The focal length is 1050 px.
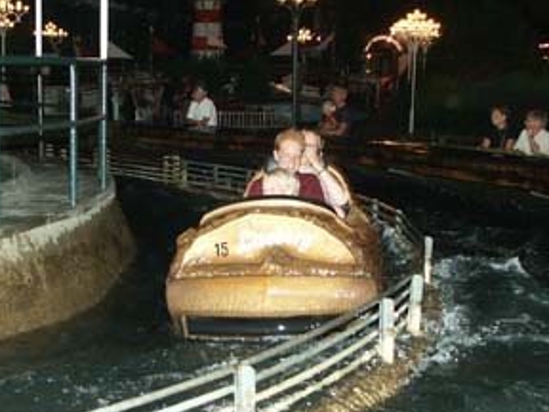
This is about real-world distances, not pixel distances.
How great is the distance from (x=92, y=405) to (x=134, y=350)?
1.45 metres

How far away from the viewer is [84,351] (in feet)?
27.9

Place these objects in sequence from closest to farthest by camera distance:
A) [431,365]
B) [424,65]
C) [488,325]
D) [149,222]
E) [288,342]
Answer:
[288,342] → [431,365] → [488,325] → [149,222] → [424,65]

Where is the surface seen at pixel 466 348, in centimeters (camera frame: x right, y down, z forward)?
(164, 122, 911)

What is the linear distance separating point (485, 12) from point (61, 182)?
1343 inches

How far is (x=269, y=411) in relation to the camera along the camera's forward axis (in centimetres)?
650

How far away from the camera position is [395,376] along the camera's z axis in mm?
7993

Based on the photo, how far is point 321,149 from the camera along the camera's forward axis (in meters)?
11.0

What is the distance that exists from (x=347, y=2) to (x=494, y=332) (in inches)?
1982

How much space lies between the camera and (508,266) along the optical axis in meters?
12.9

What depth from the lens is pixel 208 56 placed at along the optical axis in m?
63.6

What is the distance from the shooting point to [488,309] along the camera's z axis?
1066cm

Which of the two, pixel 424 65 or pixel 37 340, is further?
pixel 424 65

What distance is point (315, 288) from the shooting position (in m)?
8.65

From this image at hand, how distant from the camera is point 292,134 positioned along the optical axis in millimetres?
10132

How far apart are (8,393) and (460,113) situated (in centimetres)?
3169

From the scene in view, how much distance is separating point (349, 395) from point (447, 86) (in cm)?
3284

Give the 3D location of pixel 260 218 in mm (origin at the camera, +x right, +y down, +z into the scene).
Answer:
(-122, 104, 8823)

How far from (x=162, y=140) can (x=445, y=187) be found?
26.1ft

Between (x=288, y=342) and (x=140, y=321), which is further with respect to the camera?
(x=140, y=321)

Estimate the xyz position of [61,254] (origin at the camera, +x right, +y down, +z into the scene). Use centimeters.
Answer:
(-202, 46, 985)

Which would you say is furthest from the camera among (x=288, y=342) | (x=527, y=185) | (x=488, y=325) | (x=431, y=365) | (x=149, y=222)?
(x=527, y=185)

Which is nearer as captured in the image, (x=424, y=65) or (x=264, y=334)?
(x=264, y=334)
